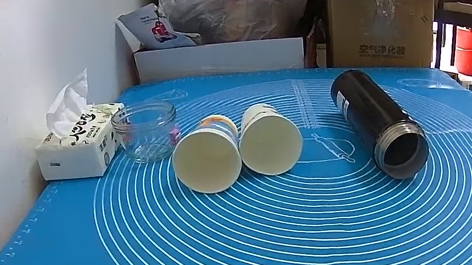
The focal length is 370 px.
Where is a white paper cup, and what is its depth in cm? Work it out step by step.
Pixel: (207, 163)
Edge pixels: (172, 158), (238, 151)
Span in pixels = √((238 − 172)² + (158 − 151)²) = 66 px
True span ≈ 6.7 cm
Distance from the camera = focal length × true span / span in pixels = 370 × 6.7 / 66 = 37.6 cm
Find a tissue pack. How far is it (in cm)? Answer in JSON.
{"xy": [85, 152], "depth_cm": 42.4}
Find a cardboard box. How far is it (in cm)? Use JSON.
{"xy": [376, 28], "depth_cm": 68.2}
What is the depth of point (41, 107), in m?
0.459
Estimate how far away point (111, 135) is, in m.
0.470
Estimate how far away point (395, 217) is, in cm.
31.2
